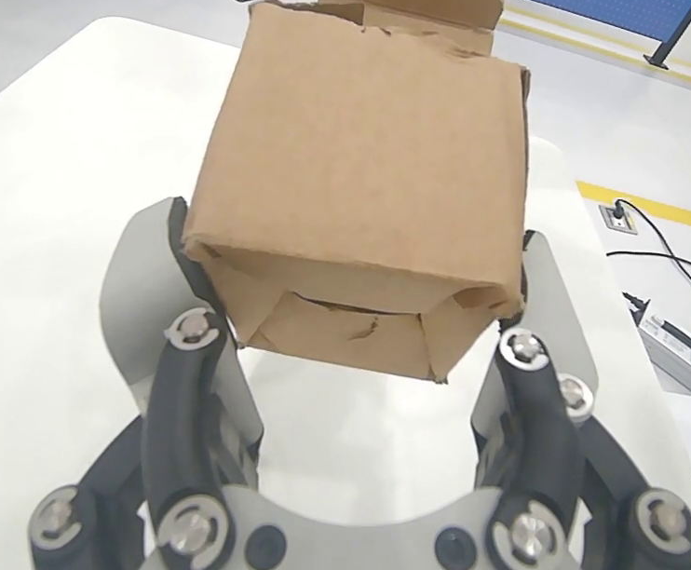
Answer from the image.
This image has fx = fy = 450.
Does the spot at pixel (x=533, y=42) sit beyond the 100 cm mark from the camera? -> Yes
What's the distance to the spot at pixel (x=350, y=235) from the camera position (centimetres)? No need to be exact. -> 9
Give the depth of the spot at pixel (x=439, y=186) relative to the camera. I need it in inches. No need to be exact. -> 4
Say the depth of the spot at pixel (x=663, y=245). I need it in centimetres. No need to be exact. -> 151
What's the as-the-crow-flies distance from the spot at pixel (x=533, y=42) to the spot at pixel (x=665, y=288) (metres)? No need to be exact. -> 1.88
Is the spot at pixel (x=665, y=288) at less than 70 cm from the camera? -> No
